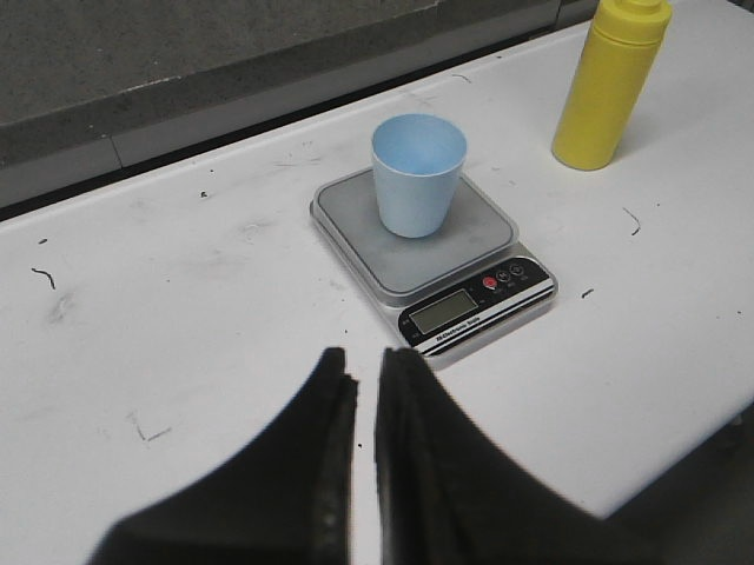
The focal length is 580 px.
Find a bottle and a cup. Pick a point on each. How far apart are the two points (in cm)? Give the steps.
Bottle: at (627, 30), depth ≈ 49.0 cm
Cup: at (417, 147), depth ≈ 48.3 cm
Offset across the image ≈ 20.3 cm
Depth offset = 49.0 - 48.3 = 0.7 cm
Total distance = √(offset across the image² + depth offset²) = √(20.3² + 0.7²) = 20.3 cm
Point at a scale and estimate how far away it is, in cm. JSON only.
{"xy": [451, 288], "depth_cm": 47.7}
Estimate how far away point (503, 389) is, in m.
0.443
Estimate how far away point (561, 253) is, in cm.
53.6
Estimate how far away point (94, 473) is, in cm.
39.6
